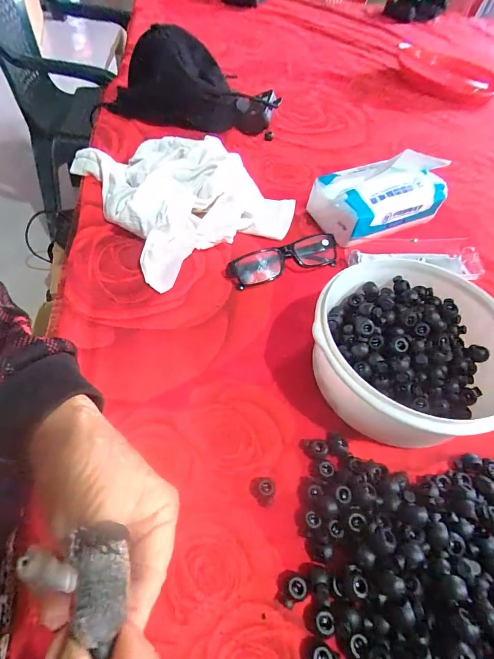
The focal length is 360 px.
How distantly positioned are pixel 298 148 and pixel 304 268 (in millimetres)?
301

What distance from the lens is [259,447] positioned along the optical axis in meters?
0.292

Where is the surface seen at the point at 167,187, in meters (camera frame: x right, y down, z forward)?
(-0.097, -0.172, 0.432)

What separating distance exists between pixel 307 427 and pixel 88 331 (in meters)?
0.221

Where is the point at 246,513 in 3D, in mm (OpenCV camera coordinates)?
(-1, 135, 262)

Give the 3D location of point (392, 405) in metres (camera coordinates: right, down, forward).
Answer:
(0.099, 0.052, 0.241)

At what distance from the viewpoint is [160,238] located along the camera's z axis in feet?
1.249

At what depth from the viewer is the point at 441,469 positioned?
0.964 feet

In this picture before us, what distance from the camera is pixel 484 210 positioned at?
0.540 meters

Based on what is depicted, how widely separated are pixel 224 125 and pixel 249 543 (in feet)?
2.097

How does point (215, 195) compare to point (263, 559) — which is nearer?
point (263, 559)

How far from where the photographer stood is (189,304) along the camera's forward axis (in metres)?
0.374

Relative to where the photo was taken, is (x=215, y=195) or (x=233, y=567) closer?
(x=233, y=567)

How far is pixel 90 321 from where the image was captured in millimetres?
343

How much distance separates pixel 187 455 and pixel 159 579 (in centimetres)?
10.0

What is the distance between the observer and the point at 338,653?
8.40 inches

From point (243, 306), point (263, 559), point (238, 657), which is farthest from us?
point (243, 306)

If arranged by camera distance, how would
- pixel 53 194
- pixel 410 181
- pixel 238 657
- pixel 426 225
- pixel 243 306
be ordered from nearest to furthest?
pixel 238 657 < pixel 243 306 < pixel 410 181 < pixel 426 225 < pixel 53 194

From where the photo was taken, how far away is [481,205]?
54.6 cm

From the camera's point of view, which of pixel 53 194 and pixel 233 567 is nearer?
pixel 233 567

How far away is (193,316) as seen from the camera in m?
0.366

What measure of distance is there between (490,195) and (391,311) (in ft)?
1.341

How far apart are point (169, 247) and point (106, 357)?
14.0 cm
